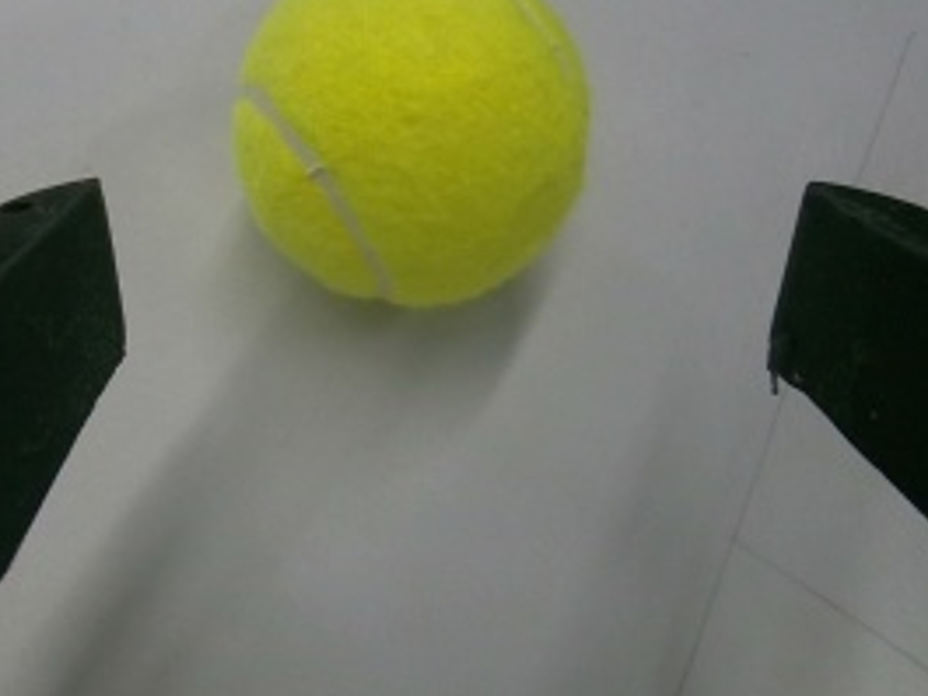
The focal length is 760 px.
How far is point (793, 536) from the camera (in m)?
0.162
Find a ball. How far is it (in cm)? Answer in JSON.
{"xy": [411, 124], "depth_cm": 11.5}
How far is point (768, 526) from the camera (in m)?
0.162
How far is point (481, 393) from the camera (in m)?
0.161
